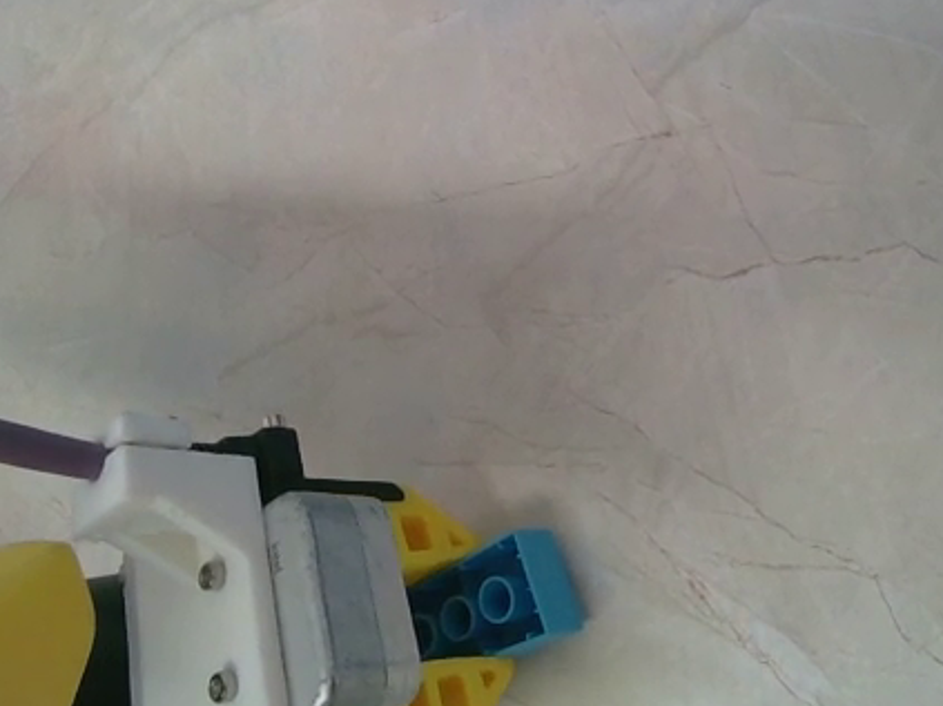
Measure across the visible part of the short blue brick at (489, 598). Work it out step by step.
Real size: about 3.0 cm
Endpoints: (472, 556), (512, 655)
Size in pixels = sqrt((512 - 472)^2 + (655 - 556)^2) = 107 px
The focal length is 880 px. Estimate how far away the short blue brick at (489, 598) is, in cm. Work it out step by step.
Distance = focal length * real size / size in pixels = 880 * 3.0 / 107 = 24.7 cm
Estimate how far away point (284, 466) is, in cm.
17.5
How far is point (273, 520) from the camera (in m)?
0.166
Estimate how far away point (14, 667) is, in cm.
8.1
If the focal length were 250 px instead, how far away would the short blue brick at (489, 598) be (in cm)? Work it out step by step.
Distance = focal length * real size / size in pixels = 250 * 3.0 / 107 = 7.0 cm
